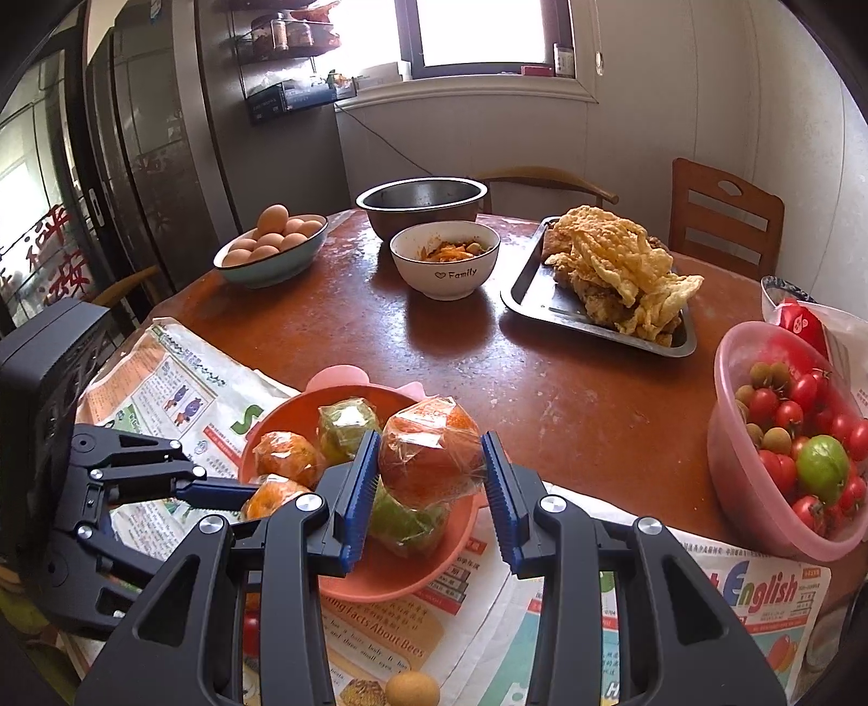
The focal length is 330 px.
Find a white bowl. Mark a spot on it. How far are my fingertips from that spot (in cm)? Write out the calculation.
Where the fingertips would meet: pixel (433, 450), depth: about 12.9 cm
White bowl: pixel (438, 280), depth: about 30.5 cm
Ahead = object depth - fingertip depth = 30.5 - 12.9 = 17.6 cm
Right of the fingertips: about 0.6 cm
Down from the fingertips: about -10.9 cm
Straight-line distance = sqrt(ahead^2 + right^2 + down^2) = sqrt(17.6^2 + 0.6^2 + (-10.9)^2) = 20.7 cm
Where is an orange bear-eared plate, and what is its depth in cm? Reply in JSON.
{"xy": [381, 577], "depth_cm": 14.5}
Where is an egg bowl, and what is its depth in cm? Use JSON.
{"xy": [269, 270], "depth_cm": 38.8}
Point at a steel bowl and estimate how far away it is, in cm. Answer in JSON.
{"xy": [441, 192], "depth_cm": 49.9}
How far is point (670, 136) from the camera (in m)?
0.666
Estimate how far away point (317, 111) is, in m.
0.850
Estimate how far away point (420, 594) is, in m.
0.147
